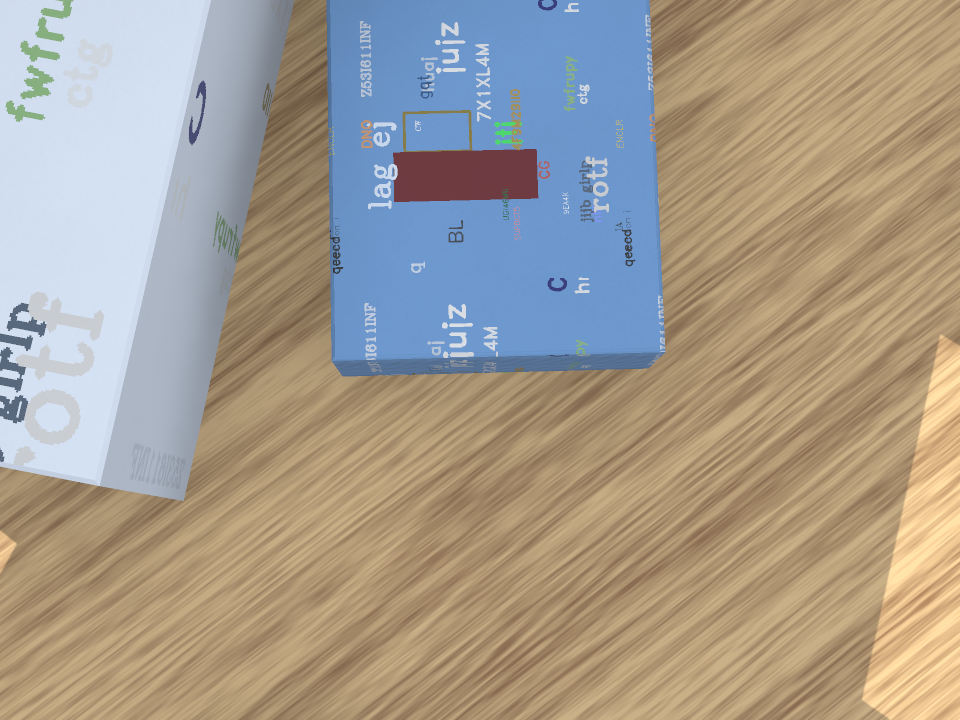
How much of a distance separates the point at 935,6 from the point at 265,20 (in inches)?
5.82

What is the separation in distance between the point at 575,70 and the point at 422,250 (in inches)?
1.88

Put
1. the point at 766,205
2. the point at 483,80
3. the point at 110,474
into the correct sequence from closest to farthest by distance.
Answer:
the point at 110,474, the point at 483,80, the point at 766,205

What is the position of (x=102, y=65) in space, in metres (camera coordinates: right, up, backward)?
(-0.063, 0.049, -0.241)

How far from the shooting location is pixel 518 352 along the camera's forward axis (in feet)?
0.919

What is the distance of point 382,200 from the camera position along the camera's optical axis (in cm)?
28.4

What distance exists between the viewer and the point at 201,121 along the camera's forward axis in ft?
0.830

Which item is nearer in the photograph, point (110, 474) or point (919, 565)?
point (110, 474)

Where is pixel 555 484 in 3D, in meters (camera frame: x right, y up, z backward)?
(0.016, -0.026, -0.304)

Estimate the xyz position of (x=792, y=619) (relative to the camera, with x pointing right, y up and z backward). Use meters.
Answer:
(0.066, -0.054, -0.300)

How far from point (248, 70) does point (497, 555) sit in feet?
0.366

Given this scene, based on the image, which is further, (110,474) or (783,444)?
(783,444)

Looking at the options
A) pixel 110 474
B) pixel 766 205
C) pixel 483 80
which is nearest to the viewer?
pixel 110 474

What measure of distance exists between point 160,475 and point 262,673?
2.02 inches

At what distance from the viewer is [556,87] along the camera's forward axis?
287mm

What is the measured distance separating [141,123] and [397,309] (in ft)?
0.213

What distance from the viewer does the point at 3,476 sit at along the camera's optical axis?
303 mm

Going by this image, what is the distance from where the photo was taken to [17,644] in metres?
0.298

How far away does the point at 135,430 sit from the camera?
0.816 feet

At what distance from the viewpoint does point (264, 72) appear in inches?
11.78

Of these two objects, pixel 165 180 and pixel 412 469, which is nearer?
pixel 165 180

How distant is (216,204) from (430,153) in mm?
43

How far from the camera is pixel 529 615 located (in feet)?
0.984
